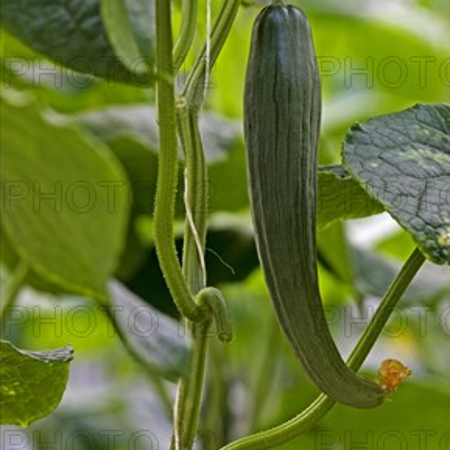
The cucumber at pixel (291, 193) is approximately 3.6 cm in width.
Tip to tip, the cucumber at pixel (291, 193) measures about 22.1 cm.
